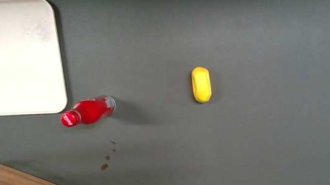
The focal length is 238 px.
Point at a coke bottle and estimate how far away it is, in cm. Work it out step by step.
Position in the image: (88, 112)
Edges: (85, 99), (90, 124)
Apparent size = sqrt((90 - 85)**2 + (124 - 99)**2) = 25 px
Real size ~ 5.3 cm
Depth = focal length * real size / apparent size = 238 * 5.3 / 25 = 50.5 cm
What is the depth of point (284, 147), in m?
0.617
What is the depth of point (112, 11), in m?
0.549
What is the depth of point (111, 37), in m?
0.560
